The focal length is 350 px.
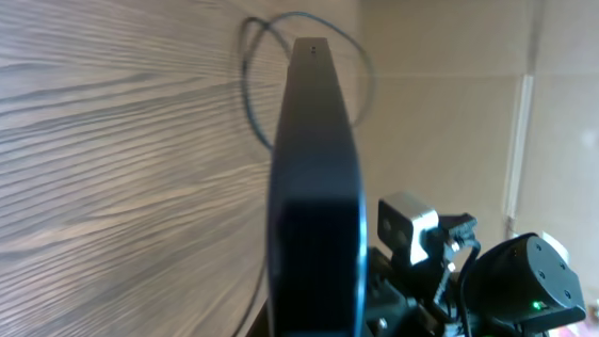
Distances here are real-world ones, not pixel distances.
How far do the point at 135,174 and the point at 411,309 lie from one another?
0.273m

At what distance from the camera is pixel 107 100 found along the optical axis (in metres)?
0.306

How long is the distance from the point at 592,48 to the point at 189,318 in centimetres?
97.6

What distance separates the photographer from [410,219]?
24.3cm

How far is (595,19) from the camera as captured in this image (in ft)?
2.433

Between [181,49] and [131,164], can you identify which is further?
[181,49]

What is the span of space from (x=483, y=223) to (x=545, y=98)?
1.151ft

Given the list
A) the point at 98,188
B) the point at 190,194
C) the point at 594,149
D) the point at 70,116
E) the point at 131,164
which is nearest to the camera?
the point at 70,116

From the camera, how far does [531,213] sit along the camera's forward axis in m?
0.864

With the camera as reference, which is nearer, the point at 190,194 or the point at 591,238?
the point at 190,194

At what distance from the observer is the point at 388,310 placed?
243 mm

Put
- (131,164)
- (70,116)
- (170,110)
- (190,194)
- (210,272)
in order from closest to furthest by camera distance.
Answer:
(70,116)
(131,164)
(170,110)
(190,194)
(210,272)

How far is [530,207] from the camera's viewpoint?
862 mm

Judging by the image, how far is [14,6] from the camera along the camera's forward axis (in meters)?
0.242

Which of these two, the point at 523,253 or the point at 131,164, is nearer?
the point at 523,253

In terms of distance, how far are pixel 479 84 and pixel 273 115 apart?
1.965 feet

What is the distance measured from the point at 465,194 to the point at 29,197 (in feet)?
3.072

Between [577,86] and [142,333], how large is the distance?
98.3 centimetres

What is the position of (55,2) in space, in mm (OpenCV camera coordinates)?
(-179, -122, 264)

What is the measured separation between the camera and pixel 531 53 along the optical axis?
80.6cm

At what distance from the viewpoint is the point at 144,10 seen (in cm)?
33.4

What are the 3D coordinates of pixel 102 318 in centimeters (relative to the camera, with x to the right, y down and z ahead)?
(-17.6, 13.4, 31.4)

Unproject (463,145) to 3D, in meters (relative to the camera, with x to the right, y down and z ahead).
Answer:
(0.440, -0.061, 0.910)
